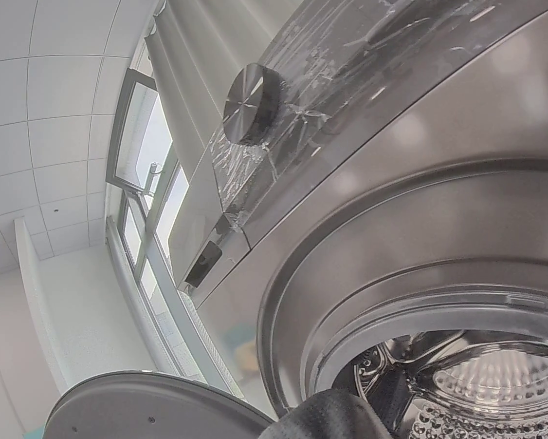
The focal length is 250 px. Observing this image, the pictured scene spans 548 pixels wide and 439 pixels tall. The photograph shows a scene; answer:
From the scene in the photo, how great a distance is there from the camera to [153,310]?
128.91 inches

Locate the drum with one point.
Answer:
(509, 415)

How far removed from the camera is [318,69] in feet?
0.477

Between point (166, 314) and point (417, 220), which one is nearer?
point (417, 220)

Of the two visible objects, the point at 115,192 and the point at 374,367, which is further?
the point at 115,192

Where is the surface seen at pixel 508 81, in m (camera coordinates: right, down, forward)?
(0.099, -0.069, 0.077)

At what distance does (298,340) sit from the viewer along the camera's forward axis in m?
0.225

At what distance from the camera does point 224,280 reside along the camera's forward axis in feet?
0.919

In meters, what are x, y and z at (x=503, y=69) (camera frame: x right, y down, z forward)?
(0.097, -0.074, 0.077)

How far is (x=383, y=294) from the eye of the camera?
0.150 meters

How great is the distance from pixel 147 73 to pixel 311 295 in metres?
2.453

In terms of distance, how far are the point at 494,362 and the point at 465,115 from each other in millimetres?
479

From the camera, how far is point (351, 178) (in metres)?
0.145

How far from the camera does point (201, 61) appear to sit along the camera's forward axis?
1196 millimetres

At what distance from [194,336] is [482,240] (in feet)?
9.108

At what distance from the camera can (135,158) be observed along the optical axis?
2.739 m

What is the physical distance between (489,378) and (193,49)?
1.743 metres

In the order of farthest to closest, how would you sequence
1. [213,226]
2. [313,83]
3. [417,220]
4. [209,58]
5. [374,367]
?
1. [209,58]
2. [374,367]
3. [213,226]
4. [313,83]
5. [417,220]
